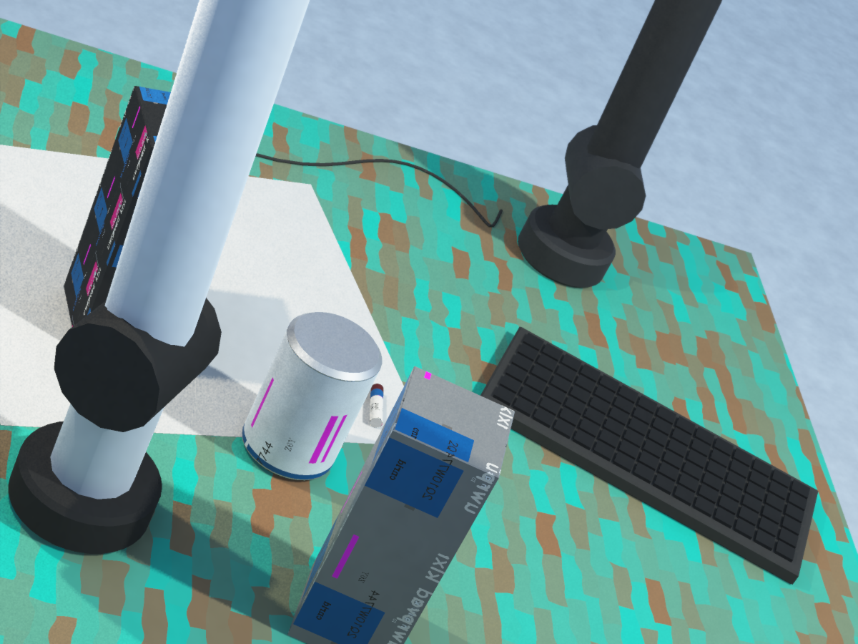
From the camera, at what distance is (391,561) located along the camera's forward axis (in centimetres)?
117.2

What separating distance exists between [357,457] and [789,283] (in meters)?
2.611

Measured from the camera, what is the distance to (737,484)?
154.1 cm

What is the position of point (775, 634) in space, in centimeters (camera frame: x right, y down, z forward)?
(27.5, 24.8, 143.2)

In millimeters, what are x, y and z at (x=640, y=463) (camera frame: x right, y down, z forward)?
(178, 119, 1513)

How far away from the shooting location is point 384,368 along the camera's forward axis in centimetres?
150.0

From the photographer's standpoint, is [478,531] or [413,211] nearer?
[478,531]

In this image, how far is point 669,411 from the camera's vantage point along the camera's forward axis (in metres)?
1.587

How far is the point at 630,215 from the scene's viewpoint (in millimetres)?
1674

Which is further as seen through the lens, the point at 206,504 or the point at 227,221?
the point at 206,504

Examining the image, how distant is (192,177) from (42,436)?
0.267 m

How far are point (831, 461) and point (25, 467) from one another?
2.422 m

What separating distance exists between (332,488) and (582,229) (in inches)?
17.88

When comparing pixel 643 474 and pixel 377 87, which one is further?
pixel 377 87

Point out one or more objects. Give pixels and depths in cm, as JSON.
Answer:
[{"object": "battery", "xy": [376, 406], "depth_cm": 144.0}, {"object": "can", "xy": [311, 396], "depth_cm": 129.6}]

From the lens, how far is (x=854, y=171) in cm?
445.4

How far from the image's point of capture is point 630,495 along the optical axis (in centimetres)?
149.9

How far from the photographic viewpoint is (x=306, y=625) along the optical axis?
1216 millimetres
